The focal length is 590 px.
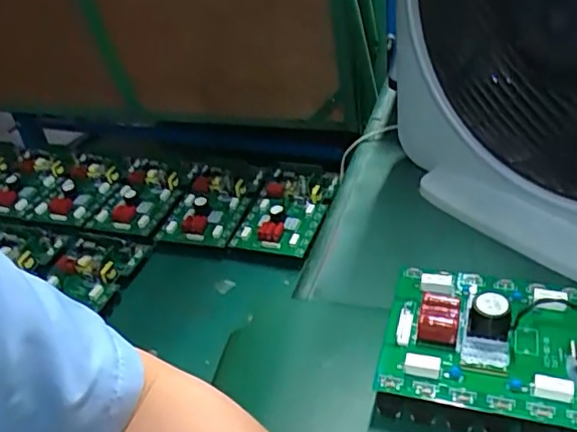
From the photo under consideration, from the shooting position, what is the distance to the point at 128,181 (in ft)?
3.444

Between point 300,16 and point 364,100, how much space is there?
0.156 metres

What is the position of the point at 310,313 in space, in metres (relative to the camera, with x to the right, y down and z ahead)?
(0.018, 0.081, 0.492)

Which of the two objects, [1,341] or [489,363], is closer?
[1,341]

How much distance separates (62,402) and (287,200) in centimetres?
67.5

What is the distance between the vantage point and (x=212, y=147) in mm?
1138

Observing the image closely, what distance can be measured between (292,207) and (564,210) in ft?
1.687

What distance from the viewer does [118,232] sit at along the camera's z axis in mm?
933

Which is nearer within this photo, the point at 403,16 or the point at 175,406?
the point at 175,406

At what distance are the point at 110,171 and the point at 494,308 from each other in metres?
0.832

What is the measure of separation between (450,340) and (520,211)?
0.569 ft

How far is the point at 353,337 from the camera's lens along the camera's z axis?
0.468m

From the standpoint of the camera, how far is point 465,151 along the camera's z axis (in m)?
0.561

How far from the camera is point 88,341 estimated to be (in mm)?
346

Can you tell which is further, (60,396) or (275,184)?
(275,184)

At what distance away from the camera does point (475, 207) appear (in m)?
0.550

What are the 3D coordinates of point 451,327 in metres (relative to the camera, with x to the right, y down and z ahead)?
(0.112, 0.076, 0.407)

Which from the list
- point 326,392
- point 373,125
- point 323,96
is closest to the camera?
point 326,392

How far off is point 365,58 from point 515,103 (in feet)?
1.311

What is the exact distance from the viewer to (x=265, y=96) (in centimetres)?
99.0

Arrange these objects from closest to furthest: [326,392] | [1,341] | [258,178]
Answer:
1. [1,341]
2. [326,392]
3. [258,178]

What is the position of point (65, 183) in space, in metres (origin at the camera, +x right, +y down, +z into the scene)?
(-0.396, -0.058, 1.056)

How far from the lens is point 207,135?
44.44 inches
